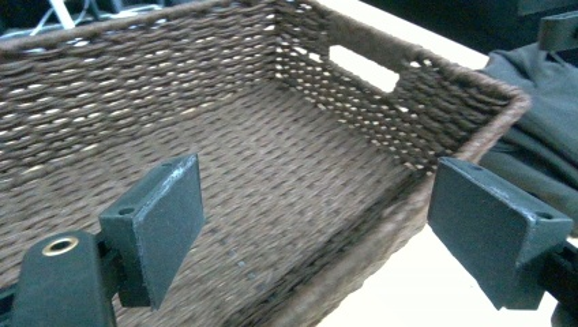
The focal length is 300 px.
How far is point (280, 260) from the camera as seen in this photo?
23.3cm

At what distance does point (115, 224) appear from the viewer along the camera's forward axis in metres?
0.065

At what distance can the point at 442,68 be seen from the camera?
227 mm

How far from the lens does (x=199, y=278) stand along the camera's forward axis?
22.0cm

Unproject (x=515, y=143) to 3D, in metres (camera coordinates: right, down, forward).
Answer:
(0.226, -0.020, 0.292)

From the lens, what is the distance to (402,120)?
277 millimetres

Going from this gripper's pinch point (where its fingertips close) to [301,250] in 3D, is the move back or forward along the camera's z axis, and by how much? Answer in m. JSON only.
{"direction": "forward", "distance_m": 0.126}

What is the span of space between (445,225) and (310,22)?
265mm

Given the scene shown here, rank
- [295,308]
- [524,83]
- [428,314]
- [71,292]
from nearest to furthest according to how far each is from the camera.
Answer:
[71,292] < [295,308] < [428,314] < [524,83]

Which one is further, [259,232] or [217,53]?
[217,53]

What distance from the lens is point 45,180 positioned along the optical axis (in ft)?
0.869

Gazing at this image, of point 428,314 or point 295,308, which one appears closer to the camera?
point 295,308

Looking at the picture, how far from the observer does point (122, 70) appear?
10.34 inches

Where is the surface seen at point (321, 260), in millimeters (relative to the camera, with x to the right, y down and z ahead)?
(25, 77, 235)

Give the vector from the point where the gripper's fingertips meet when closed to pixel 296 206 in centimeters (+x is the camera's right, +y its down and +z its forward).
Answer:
(-0.3, 3.1, 15.4)

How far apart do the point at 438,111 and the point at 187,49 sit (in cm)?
23.9

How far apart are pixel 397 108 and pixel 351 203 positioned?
98 millimetres

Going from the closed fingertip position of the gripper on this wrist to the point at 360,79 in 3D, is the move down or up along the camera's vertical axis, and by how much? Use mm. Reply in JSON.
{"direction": "up", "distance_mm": 90}

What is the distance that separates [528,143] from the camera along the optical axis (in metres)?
0.286

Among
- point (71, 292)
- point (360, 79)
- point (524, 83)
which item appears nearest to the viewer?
point (71, 292)

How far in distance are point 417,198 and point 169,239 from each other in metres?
0.110

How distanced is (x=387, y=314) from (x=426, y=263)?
0.056 meters

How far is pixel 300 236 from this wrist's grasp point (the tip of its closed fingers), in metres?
0.145

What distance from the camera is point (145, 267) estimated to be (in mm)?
69

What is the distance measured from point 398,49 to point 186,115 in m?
0.229

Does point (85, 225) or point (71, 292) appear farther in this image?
point (85, 225)

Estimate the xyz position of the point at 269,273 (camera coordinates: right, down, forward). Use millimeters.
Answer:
(-15, 84, 226)
